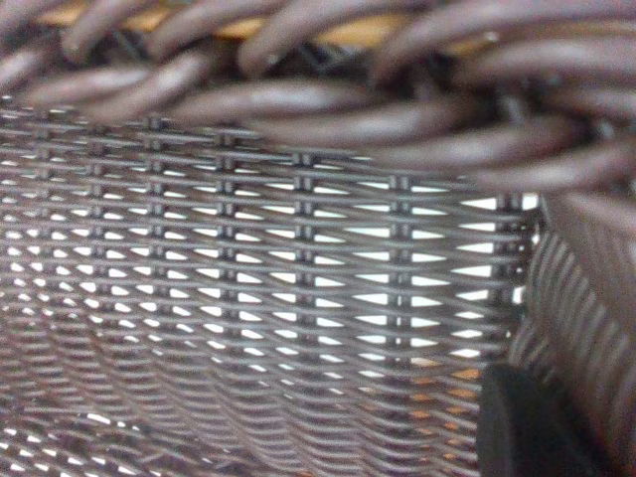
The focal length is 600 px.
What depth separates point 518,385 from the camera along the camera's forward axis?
0.112m

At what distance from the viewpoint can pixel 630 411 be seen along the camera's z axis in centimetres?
9.5

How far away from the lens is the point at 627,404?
9.6 cm

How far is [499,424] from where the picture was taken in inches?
4.23

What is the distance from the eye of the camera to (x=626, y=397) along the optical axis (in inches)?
3.79

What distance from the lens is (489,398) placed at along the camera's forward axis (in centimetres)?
11.9
